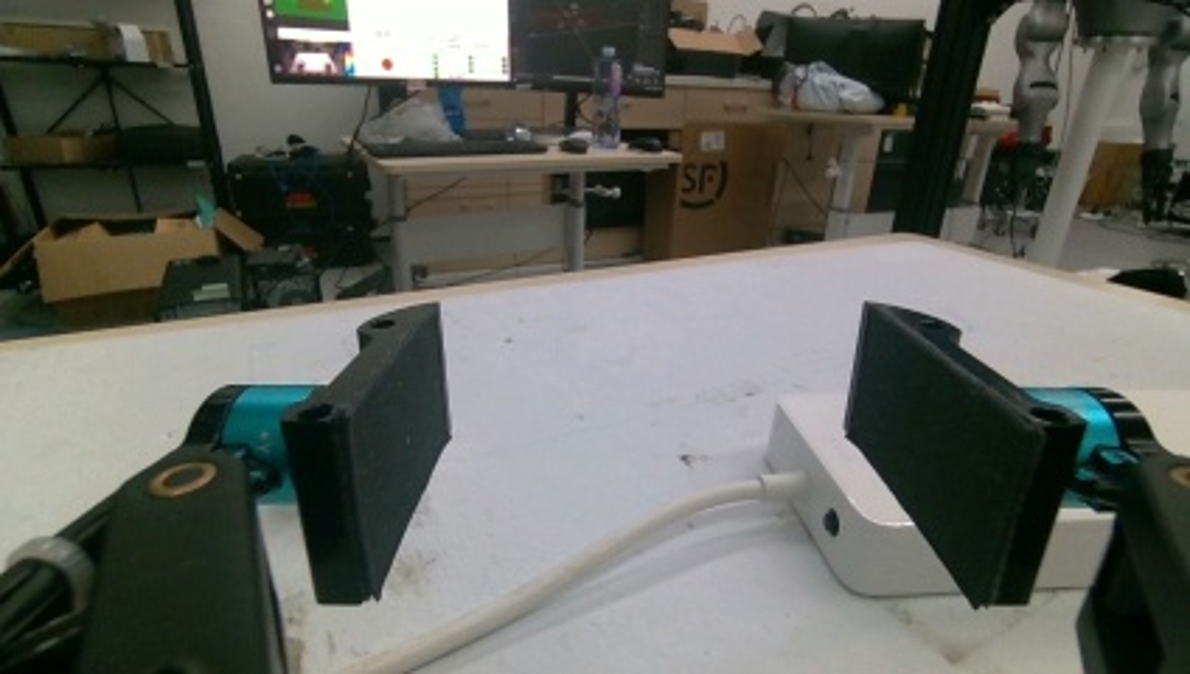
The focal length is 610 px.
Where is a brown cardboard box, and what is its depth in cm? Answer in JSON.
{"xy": [711, 197], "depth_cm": 279.2}
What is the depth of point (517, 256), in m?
2.204
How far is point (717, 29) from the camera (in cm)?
332.2
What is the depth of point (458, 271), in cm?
246.6
